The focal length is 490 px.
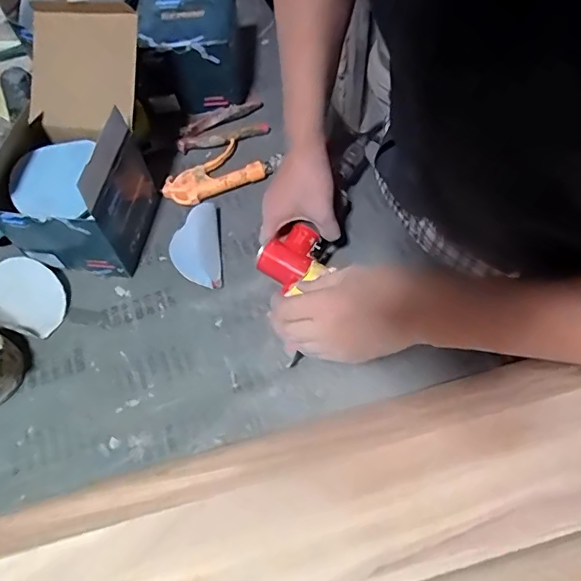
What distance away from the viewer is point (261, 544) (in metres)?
0.416

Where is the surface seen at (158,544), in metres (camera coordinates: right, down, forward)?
(-0.115, 0.221, 0.416)

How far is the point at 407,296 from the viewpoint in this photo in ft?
1.207

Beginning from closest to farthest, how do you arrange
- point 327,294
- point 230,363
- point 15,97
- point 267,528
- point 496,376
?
point 327,294
point 267,528
point 496,376
point 230,363
point 15,97

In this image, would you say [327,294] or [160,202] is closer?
[327,294]

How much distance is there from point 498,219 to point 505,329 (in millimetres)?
79

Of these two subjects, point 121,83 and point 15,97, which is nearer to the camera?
point 121,83

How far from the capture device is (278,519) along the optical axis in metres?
0.426

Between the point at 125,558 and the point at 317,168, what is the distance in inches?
15.89

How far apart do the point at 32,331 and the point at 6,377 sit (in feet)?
0.195

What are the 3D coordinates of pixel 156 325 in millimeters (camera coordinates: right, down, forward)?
(-154, 40, 558)

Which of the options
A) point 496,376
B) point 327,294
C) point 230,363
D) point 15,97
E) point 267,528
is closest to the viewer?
point 327,294

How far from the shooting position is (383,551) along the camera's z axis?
16.28 inches

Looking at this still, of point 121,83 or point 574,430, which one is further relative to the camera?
point 121,83

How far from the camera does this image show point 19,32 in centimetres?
69.6

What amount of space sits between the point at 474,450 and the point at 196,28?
608mm

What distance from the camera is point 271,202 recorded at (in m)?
0.549

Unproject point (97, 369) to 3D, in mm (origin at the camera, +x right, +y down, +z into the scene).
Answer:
(-212, 87, 533)

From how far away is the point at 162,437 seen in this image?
0.494 m

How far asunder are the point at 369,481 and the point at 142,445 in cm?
22.9

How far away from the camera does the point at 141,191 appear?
2.003ft

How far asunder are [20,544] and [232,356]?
0.259 metres

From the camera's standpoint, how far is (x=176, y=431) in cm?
49.6
